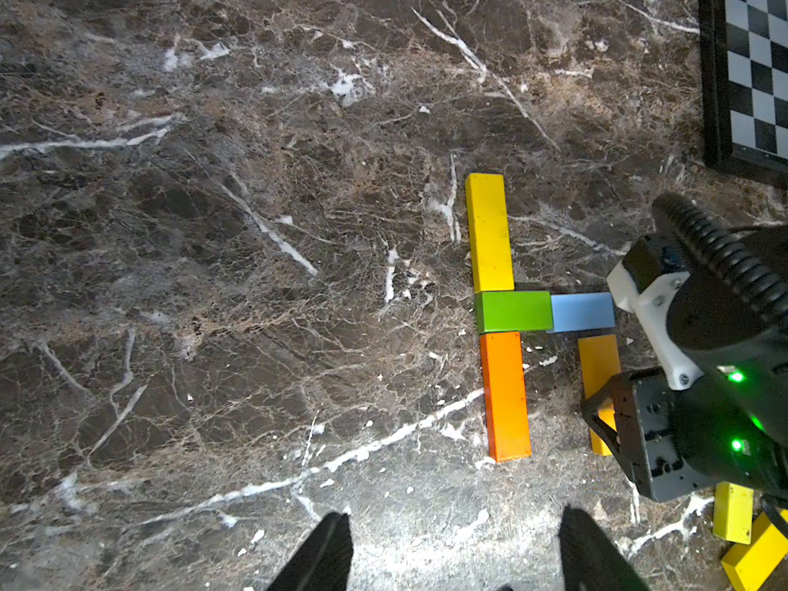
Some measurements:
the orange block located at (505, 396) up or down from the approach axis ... Down
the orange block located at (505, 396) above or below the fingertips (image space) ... Above
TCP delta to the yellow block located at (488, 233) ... Right 3 centimeters, up 0 centimeters, forward 23 centimeters
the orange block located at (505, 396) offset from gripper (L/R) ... Right 4 centimeters
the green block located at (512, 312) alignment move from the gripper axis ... Right 5 centimeters, down 5 centimeters
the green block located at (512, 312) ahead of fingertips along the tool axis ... 20 centimeters
